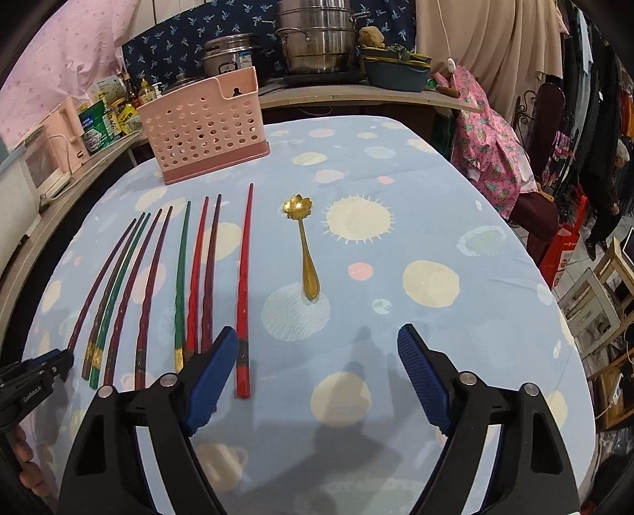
**Distance from camera to the surface at (x=186, y=176) minus distance to the surface at (x=375, y=251): what is it? Give it in cm.**
13.5 centimetres

**closer to camera: the surface at (x=485, y=101) or the pink holder at (x=206, y=131)?**
the pink holder at (x=206, y=131)

**the depth at the surface at (x=469, y=174)? Give it in cm.**
73.5 centimetres

**Is the surface at (x=231, y=110) nearer than 14 centimetres to the camera or not?**
no

**Give the depth of the surface at (x=251, y=166) relative to the camera. Give it in cm.**
32.9 centimetres

**distance from the surface at (x=251, y=166) to the pink holder at (x=206, y=131)? Give it in cm.**
9.2 centimetres

